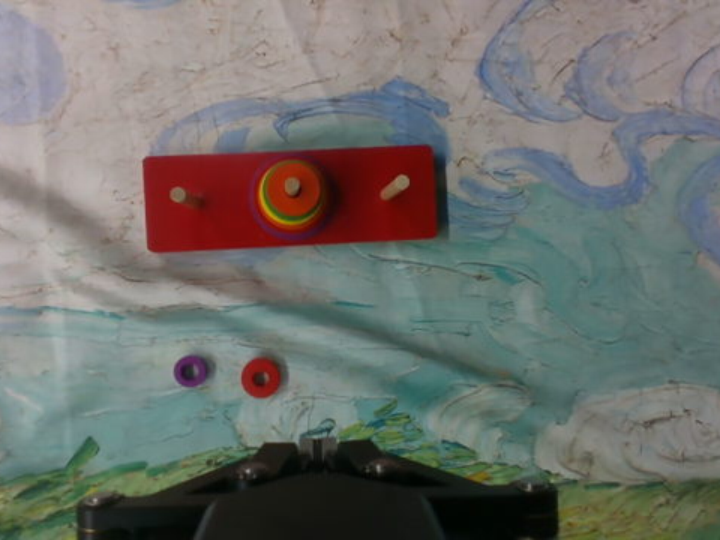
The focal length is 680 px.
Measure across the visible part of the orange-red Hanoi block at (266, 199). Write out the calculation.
True span ≈ 17.8 cm
Edge pixels: (146, 205), (436, 192)
Span in the image = √((436 − 146)² + (205 − 192)²) = 290 px
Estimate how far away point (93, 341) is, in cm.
41.9
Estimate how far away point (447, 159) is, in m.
0.434
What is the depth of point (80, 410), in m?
0.418
